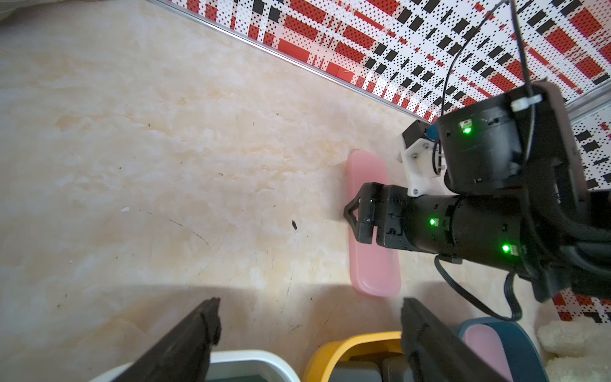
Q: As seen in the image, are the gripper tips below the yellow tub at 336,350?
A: no
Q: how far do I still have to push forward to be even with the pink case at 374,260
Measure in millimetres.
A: 158
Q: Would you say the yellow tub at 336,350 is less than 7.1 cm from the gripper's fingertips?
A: no
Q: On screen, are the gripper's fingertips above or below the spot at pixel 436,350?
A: above
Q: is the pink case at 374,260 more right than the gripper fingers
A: yes
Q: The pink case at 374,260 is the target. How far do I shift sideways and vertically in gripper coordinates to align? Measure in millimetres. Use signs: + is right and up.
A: 90, -126
